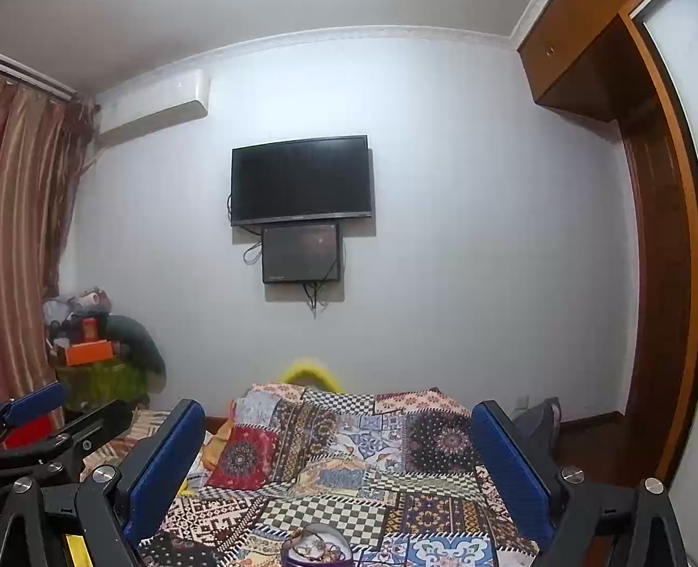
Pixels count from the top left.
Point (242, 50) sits 1.7 meters from the camera.
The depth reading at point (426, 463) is 0.8 meters.
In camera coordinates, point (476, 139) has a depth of 1.6 meters.
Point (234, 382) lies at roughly 1.7 meters from the camera.
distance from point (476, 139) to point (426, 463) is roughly 1.6 meters
